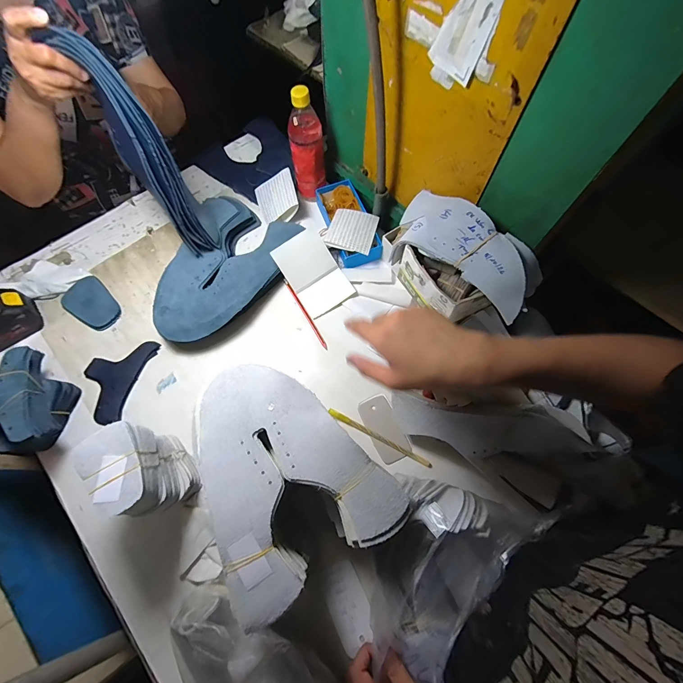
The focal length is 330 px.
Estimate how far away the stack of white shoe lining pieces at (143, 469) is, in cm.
44.2
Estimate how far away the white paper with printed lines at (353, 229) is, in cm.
63.4
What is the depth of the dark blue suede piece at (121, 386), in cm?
56.6
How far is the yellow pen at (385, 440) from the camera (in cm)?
53.1
